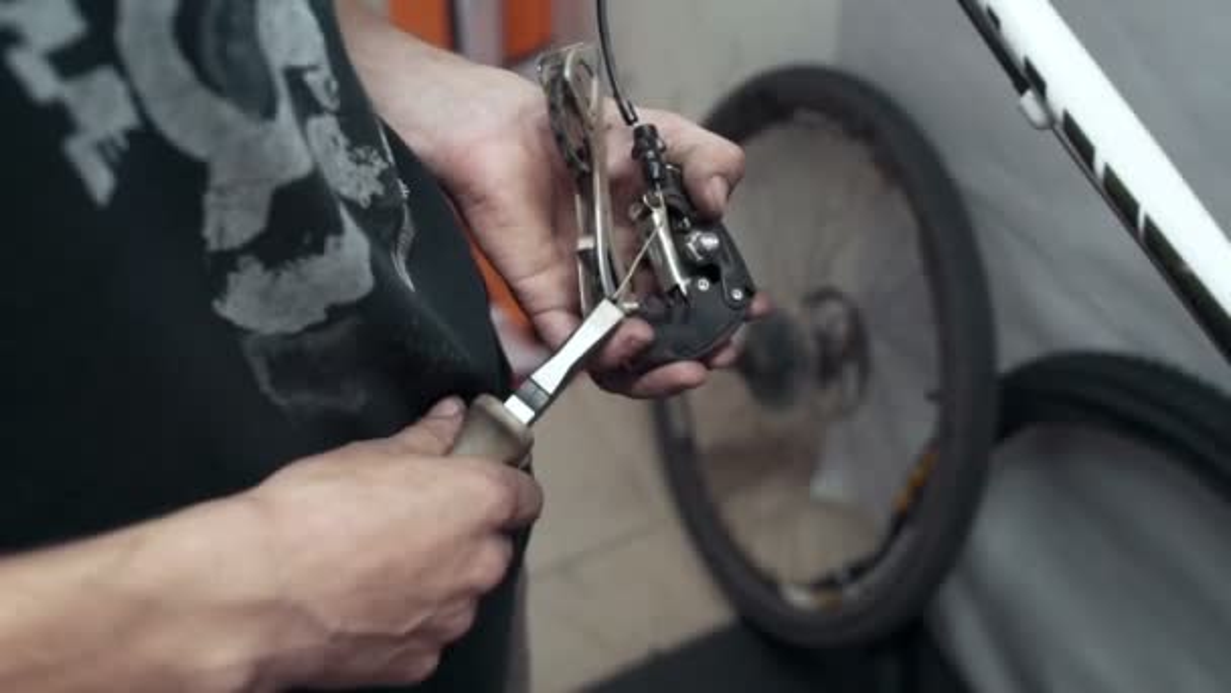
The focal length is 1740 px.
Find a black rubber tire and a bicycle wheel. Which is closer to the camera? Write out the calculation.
Black rubber tire: at (954, 375), depth ≈ 174.6 cm
Bicycle wheel: at (841, 371), depth ≈ 212.6 cm
Depths: 174.6 < 212.6
Answer: black rubber tire
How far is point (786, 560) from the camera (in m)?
2.284
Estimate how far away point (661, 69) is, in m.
2.145
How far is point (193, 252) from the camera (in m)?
0.931
